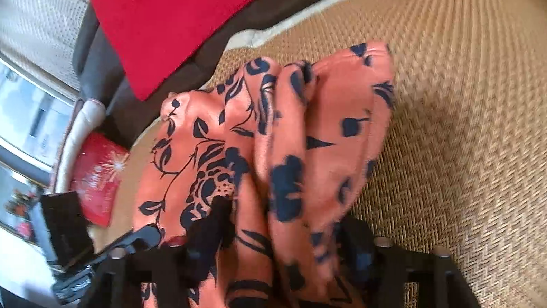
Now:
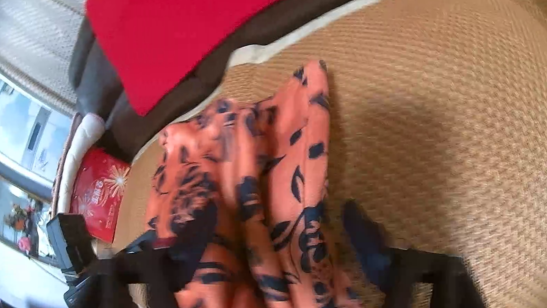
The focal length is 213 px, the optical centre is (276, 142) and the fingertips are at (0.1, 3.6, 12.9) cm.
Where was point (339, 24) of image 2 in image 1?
[335, 9]
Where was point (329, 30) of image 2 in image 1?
[325, 16]
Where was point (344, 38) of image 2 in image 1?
[338, 24]
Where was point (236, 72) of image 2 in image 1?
[231, 56]
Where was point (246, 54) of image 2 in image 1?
[242, 38]
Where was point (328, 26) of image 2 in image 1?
[324, 11]
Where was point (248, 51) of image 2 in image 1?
[245, 35]
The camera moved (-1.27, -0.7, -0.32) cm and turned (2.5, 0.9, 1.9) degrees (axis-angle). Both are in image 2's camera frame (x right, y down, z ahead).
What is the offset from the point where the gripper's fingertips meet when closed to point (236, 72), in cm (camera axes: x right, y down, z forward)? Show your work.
In image 1: (231, 56)
Lens distortion: small
With the camera's turn undone = (231, 56) rotated by (-2.5, -0.9, -1.9) degrees = (226, 68)
Shift in x = 226 − 236 = -10 px
Pixels from centre = 226 − 276 = -50 px
Depth = (focal length × move right − pixels from centre × move ahead) / shift = (213 × (-1.27) − (-50) × (-0.32)) / (-10) = (-270.51 − 16) / (-10) = -286.51 / (-10) = 28.7 cm
Right of the camera ≈ -5.6 cm
Down from the camera ≈ -9.9 cm
Offset = (right, down, depth) − fingertips = (-5.6, -9.9, 28.7) − (0.1, 3.6, 12.9) = (-5.7, -13.5, 15.8) cm
Between the fingers? no
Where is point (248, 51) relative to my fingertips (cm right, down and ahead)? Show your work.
In image 1: (245, 35)
Lens distortion: too large to triangulate
Depth by eye ≈ 30.1 cm
Right of the camera ≈ -4.2 cm
Down from the camera ≈ -13.8 cm
Offset = (right, down, depth) − fingertips = (-4.2, -13.8, 30.1) − (0.1, 3.6, 12.9) = (-4.3, -17.4, 17.2) cm
Between the fingers? no
